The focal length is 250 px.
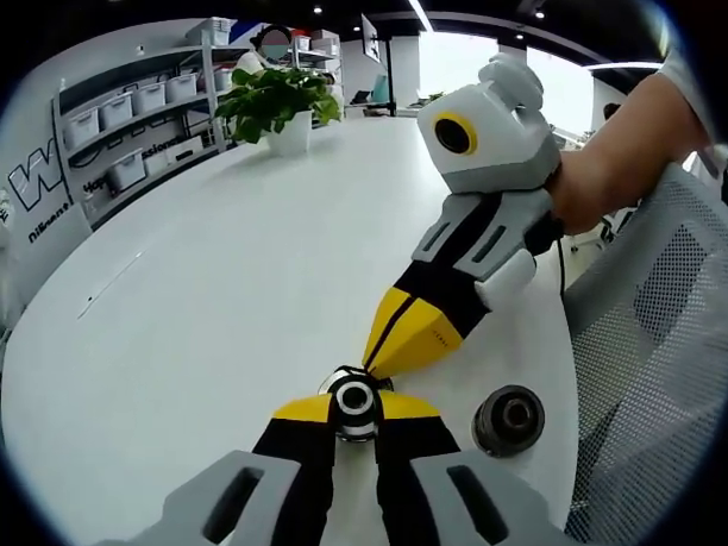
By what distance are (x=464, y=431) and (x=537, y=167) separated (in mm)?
151

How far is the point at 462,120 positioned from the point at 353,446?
187 mm

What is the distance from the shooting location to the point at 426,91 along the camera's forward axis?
12.310 ft

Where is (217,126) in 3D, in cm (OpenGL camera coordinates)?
(-136.4, 137.1, -177.7)

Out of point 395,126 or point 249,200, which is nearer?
point 249,200

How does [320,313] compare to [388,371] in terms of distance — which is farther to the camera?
[320,313]

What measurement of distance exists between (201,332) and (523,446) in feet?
0.820

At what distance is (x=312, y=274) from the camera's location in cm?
23.6

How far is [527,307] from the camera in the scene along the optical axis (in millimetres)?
186

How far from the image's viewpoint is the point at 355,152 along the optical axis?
0.614 m

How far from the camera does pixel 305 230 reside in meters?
0.302

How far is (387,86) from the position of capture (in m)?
1.498

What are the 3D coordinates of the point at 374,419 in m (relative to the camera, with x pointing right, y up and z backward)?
(0.005, -0.076, -0.116)

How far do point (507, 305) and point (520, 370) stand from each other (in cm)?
6.4

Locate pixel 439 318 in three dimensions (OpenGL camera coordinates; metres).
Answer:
(0.034, -0.020, -0.109)

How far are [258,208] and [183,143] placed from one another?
2296 mm

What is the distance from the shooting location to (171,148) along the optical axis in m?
1.601

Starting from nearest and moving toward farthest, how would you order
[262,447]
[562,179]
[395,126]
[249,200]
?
[262,447] < [562,179] < [249,200] < [395,126]

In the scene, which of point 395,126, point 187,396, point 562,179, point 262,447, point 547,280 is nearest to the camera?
point 262,447

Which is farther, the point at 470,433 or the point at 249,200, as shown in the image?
the point at 249,200

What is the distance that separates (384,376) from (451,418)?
52 mm

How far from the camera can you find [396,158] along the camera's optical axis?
1.786ft

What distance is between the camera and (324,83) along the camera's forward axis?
560 millimetres
